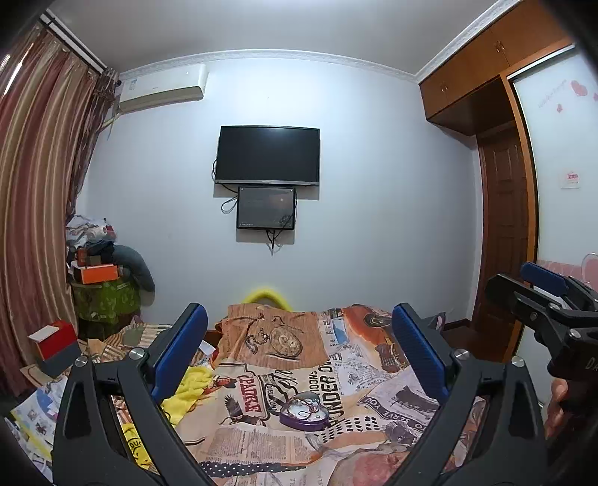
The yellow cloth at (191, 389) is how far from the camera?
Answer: Approx. 48.0 cm.
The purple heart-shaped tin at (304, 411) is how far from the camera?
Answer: Approx. 38.4 cm.
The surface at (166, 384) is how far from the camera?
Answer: Approx. 6.8 cm.
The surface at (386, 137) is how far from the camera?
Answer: Approx. 170.5 cm.
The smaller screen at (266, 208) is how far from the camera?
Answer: Approx. 154.9 cm.
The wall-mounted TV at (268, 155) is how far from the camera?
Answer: Approx. 153.4 cm.
